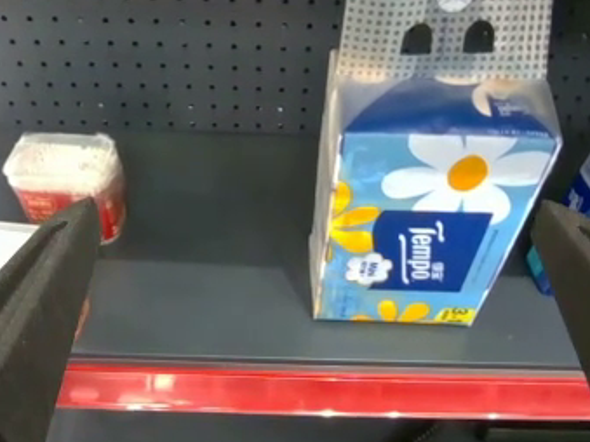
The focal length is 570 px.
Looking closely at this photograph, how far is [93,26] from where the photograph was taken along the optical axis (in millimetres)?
558

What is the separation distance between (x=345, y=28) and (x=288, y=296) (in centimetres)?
23.5

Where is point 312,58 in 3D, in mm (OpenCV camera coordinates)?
(16, -164, 583)

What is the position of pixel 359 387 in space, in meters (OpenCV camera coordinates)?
(0.050, 0.133, 0.454)

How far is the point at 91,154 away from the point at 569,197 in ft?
1.300

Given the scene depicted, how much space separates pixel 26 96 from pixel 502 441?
2.547ft

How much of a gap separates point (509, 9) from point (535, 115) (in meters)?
0.064

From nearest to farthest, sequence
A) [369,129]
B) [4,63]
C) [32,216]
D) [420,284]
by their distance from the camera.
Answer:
[369,129] < [420,284] < [32,216] < [4,63]

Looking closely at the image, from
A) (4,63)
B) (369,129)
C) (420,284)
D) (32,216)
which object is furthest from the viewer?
(4,63)

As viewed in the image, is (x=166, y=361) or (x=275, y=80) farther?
(x=275, y=80)

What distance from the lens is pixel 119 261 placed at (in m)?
0.508

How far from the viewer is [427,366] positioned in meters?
0.451

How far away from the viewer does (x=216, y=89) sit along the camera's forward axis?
1.992ft

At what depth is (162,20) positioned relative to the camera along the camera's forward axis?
0.554 metres

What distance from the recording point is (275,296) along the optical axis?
0.490m

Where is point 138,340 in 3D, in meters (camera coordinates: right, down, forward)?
(-0.128, 0.097, 0.456)

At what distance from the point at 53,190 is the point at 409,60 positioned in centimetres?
30.8

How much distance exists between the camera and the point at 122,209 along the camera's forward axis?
52.2 centimetres

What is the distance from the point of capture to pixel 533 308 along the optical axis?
49.1 cm

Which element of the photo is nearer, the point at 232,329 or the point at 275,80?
the point at 232,329

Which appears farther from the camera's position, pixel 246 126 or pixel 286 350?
pixel 246 126

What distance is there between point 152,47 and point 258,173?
0.542ft

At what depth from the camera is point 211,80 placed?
600 mm
